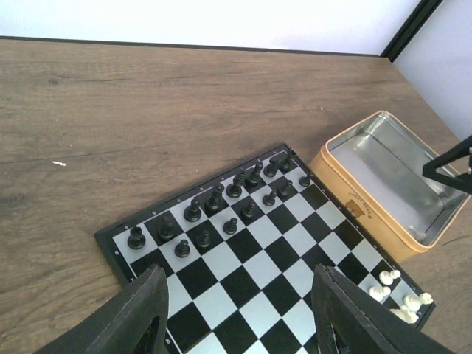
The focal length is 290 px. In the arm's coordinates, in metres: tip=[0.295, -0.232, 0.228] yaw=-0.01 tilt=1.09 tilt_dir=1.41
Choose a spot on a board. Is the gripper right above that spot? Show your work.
Board: pixel (240, 290)
Going straight down, the gripper lands at: (179, 350)
Error right in the picture ~ 0.054 m
Error up in the picture ~ 0.054 m
Picture right, in the arm's axes = (cos(yaw), sin(yaw)) = (cos(-0.01), sin(-0.01)) = (1.000, -0.010)
Picture up, in the arm's axes = (-sin(yaw), cos(yaw)) = (0.010, 1.000)
Move = error right * picture right + error up * picture up = 0.054 * (1.000, -0.010) + 0.054 * (0.010, 1.000) = (0.055, 0.053) m
Goal = tip + move = (0.295, -0.232) + (0.055, 0.053) = (0.350, -0.179) m
Distance to move = sqrt(0.055**2 + 0.053**2) = 0.076 m
Lined up (within 0.02 m)? 0.076 >= 0.02, so no
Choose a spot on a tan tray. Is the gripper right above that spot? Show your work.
Tan tray: pixel (369, 165)
Going straight down, the gripper lands at: (179, 350)
Error right in the picture ~ 0.279 m
Error up in the picture ~ 0.269 m
Picture right, in the arm's axes = (cos(yaw), sin(yaw)) = (cos(-0.01), sin(-0.01)) = (1.000, -0.010)
Picture up, in the arm's axes = (-sin(yaw), cos(yaw)) = (0.010, 1.000)
Move = error right * picture right + error up * picture up = 0.279 * (1.000, -0.010) + 0.269 * (0.010, 1.000) = (0.282, 0.266) m
Goal = tip + move = (0.295, -0.232) + (0.282, 0.266) = (0.577, 0.034) m
Distance to move = sqrt(0.282**2 + 0.266**2) = 0.388 m
Lined up (within 0.02 m)? 0.388 >= 0.02, so no
